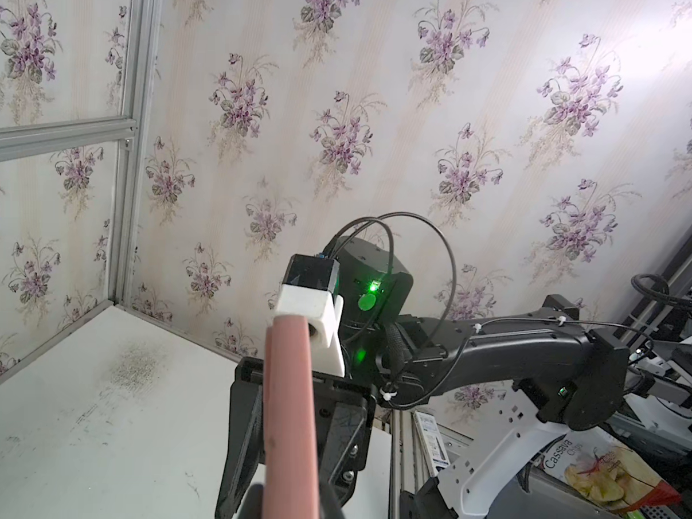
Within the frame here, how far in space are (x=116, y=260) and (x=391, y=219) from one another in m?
0.649

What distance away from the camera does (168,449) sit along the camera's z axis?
60.7 centimetres

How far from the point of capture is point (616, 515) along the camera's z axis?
91.3 cm

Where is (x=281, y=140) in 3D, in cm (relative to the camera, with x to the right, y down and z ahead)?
(-13.4, -22.1, 77.7)

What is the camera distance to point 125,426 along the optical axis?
1.998 ft

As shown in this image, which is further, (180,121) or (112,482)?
(180,121)

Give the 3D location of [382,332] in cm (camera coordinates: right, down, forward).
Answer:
(3.1, 6.4, 36.1)

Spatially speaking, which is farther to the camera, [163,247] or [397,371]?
[163,247]

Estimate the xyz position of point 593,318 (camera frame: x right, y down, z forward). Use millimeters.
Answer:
(470, 111, 820)

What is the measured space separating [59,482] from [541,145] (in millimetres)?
925

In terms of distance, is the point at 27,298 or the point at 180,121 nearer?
the point at 27,298

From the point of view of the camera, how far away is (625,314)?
0.809 m

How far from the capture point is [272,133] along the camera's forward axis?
2.541 ft

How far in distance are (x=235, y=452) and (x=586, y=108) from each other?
0.749 metres

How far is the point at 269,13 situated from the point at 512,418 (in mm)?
727

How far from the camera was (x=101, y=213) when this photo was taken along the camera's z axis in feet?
2.558

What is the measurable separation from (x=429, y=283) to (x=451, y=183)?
0.193 metres

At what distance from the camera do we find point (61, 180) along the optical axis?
65.4 centimetres

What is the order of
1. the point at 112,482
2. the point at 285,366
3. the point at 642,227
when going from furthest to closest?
the point at 642,227, the point at 112,482, the point at 285,366

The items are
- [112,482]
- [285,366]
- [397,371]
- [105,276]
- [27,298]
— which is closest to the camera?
[285,366]

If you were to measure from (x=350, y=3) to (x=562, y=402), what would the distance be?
2.144 feet

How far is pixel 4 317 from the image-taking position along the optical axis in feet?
1.994

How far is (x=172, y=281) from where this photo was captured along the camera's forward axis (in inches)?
35.57
